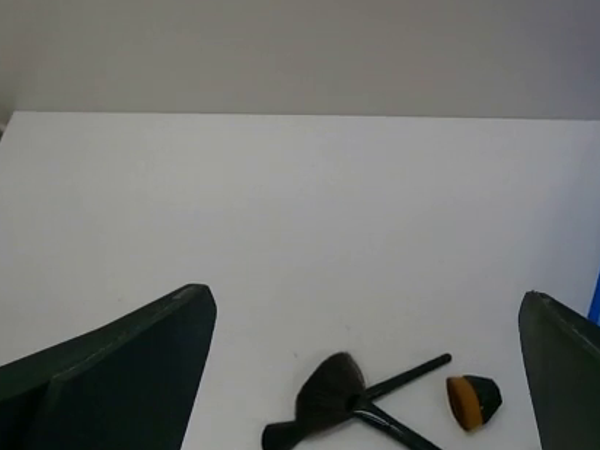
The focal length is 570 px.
Q1. Measure how far the thin black brush at column 280, row 436 is from the gripper's fingertips. (in centimetres) Reply in plain English.
A1. My estimate: 33.2 cm.

